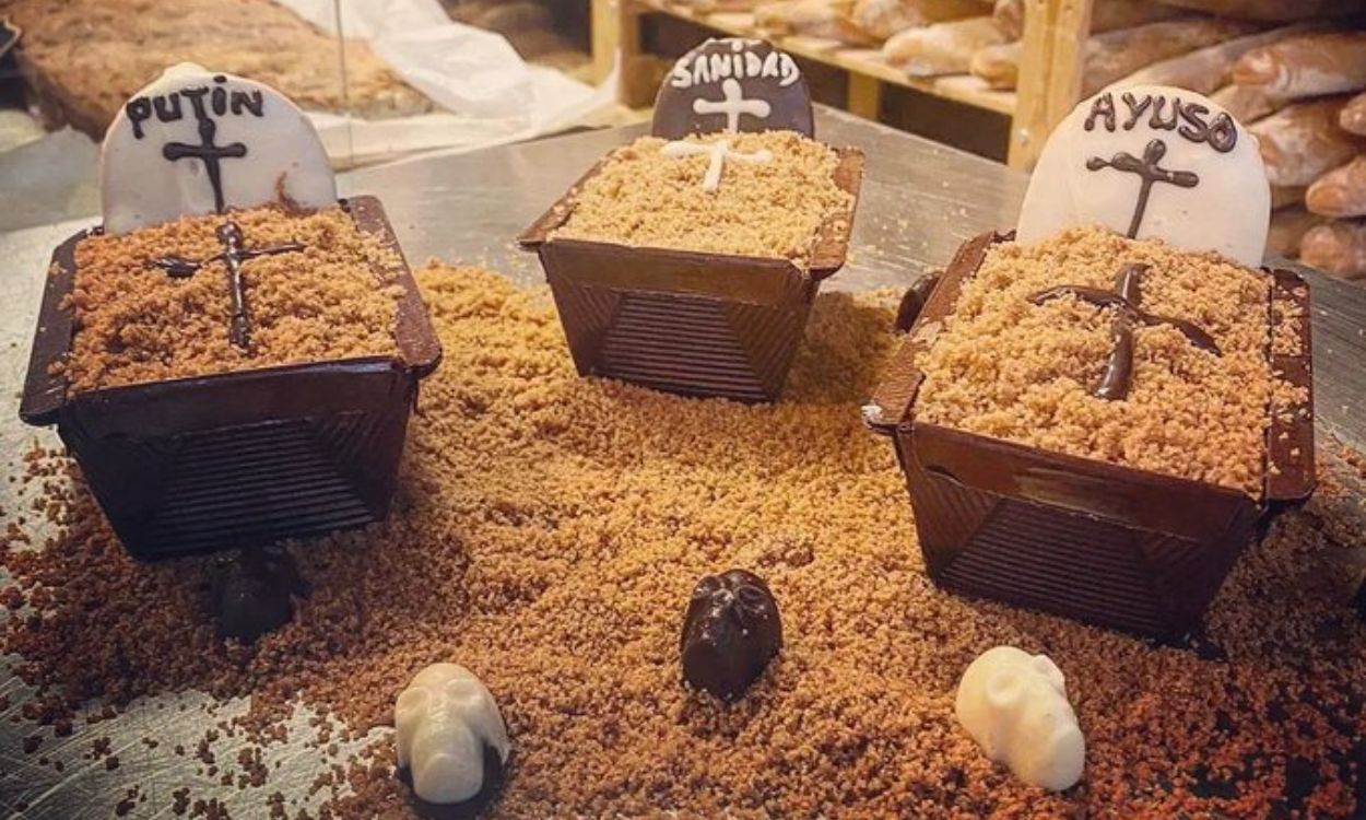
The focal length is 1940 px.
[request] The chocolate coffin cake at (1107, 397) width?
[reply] 4.4 inches
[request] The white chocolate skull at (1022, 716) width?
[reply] 1.0 inches
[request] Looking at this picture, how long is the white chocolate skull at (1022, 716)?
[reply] 1.5 inches
